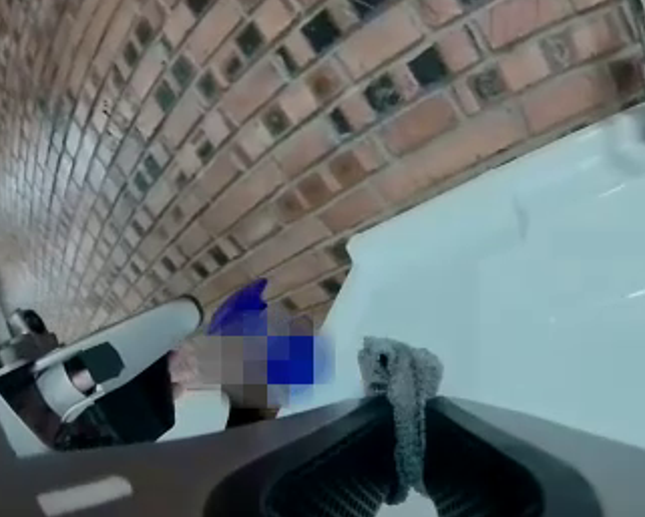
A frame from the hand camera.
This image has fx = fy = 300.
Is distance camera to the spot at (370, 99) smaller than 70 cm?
Yep

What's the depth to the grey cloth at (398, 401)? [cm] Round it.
10 cm

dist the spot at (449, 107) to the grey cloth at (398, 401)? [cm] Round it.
38 cm

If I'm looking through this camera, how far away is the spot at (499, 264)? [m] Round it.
0.31 m

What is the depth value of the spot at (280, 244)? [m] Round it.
0.62 m

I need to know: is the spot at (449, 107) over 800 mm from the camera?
Nope

